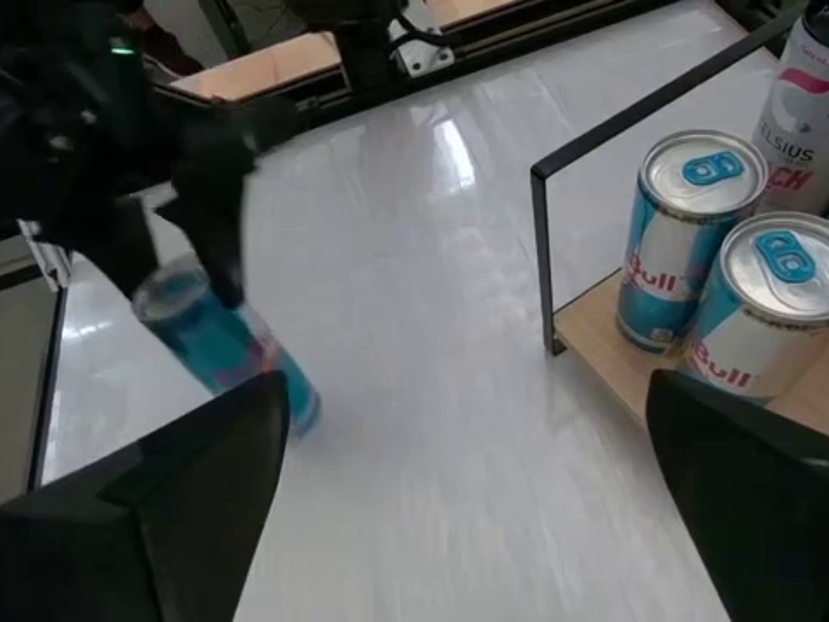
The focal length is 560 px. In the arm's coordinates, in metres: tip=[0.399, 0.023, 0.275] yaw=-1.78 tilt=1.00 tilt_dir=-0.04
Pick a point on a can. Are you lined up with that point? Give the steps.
Can: pixel (221, 355)
Spot straight below the gripper: (549, 605)
Error right in the picture ≈ -0.160 m
Error up in the picture ≈ 0.114 m
Picture right, in the arm's axes = (cos(yaw), sin(yaw)) = (cos(-1.78), sin(-1.78)) = (-0.208, -0.978)
Picture up, in the arm's axes = (-sin(yaw), cos(yaw)) = (0.978, -0.208)
Move = error right * picture right + error up * picture up = -0.160 * (-0.208, -0.978) + 0.114 * (0.978, -0.208) = (0.145, 0.133) m
Goal = tip + move = (0.399, 0.023) + (0.145, 0.133) = (0.544, 0.156) m
Length of the move = sqrt(0.145^2 + 0.133^2) = 0.197 m
Lined up (within 0.02 m)? 0.197 >= 0.02, so no
